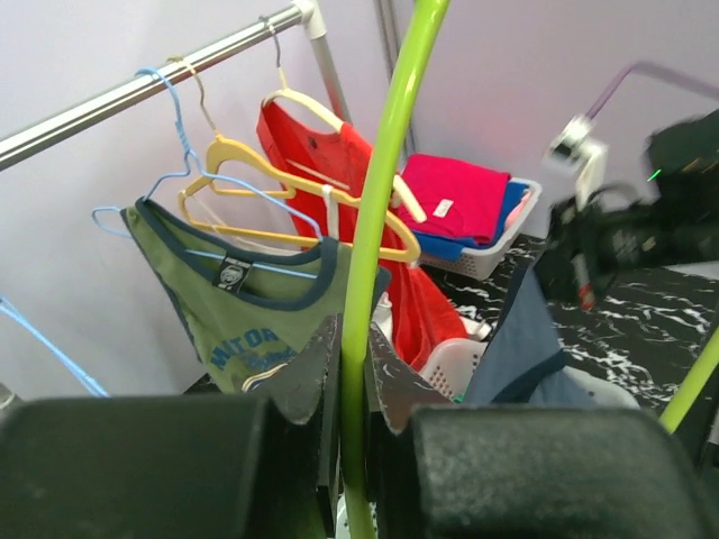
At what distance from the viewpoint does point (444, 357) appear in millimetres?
640

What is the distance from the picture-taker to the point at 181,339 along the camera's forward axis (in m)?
0.80

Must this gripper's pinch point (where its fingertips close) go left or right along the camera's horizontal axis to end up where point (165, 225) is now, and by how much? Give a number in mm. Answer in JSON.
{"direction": "left", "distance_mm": 230}

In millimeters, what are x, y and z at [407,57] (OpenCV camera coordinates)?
(10, -46, 93)

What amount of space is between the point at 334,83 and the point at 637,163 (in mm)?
572

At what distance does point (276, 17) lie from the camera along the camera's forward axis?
1.576ft

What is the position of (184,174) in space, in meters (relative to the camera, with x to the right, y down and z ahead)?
(-0.277, -0.155, 0.684)

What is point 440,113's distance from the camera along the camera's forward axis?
3.251ft

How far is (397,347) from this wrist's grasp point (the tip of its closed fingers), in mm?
433

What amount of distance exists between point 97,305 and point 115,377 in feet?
0.45

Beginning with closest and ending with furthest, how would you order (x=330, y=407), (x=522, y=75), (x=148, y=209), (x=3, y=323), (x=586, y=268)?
(x=330, y=407) < (x=586, y=268) < (x=148, y=209) < (x=3, y=323) < (x=522, y=75)

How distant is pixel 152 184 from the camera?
67.6cm

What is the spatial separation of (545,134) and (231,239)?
2.099ft

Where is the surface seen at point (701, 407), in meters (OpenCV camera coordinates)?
(0.470, 0.184, 0.597)

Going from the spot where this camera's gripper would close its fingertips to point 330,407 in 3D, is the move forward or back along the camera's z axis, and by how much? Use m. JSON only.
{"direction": "back", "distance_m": 0.060}

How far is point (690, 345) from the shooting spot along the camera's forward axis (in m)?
0.67

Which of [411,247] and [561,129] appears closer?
[411,247]

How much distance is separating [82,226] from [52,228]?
0.123ft

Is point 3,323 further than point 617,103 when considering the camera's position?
No

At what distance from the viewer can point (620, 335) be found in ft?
2.33

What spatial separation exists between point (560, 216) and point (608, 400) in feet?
0.90

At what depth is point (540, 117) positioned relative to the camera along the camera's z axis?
84.7 centimetres

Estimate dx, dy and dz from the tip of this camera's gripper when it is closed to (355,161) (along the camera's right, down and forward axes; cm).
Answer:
(-0.4, -13.8, 31.1)

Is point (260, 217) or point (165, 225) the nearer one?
point (165, 225)

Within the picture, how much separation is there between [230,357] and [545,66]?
73.5cm

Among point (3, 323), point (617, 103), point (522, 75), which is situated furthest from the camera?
point (522, 75)

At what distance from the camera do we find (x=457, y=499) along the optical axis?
35 mm
